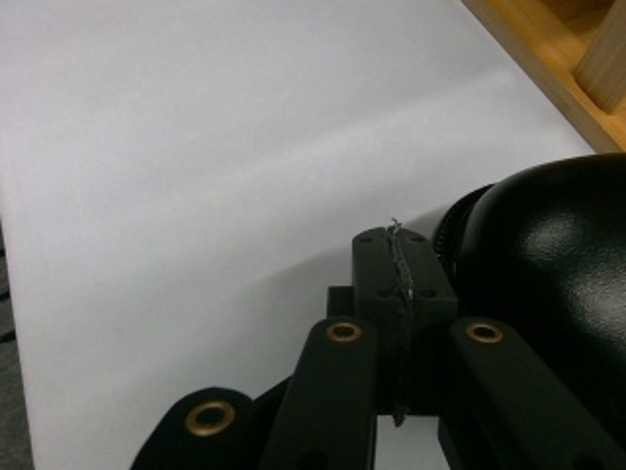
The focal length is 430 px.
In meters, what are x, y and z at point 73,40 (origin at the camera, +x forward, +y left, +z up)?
(0.198, 0.106, 0.087)

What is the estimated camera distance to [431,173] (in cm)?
14.9

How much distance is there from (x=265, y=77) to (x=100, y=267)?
95 mm

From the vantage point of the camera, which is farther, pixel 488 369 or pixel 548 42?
pixel 548 42

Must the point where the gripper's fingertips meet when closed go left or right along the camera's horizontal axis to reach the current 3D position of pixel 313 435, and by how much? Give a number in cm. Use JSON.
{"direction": "left", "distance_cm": 2.0}

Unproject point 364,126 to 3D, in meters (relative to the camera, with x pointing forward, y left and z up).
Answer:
(0.160, -0.020, 0.041)

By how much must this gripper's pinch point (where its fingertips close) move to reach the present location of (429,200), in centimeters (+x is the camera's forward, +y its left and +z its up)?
(3.3, -2.1, 1.9)

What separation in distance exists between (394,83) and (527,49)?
5.3cm

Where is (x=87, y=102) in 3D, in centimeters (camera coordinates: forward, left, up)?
(18.1, 9.2, 5.4)

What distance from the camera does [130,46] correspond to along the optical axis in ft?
0.63

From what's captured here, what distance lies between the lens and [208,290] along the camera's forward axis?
142 mm

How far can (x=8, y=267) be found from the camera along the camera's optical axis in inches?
6.10

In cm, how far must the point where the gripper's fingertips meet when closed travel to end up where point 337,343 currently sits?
4.7

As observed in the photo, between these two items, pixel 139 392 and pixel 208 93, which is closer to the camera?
pixel 139 392

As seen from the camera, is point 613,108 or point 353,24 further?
point 353,24

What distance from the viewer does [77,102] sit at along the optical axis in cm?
18.2

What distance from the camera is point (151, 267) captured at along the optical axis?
0.486 feet

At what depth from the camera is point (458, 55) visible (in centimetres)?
16.9

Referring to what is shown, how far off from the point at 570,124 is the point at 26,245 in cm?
20.1

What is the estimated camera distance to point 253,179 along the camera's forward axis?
157 millimetres

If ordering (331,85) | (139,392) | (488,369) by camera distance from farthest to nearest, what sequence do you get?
1. (331,85)
2. (139,392)
3. (488,369)

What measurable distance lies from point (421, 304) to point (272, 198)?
8.8 cm

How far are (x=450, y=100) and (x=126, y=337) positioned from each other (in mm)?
142

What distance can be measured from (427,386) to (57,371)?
0.12 metres

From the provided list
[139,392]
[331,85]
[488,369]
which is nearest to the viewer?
[488,369]

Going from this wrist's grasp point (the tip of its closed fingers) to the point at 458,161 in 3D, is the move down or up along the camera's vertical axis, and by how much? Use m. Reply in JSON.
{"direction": "up", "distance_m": 0.034}

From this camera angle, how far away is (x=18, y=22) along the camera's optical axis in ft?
0.68
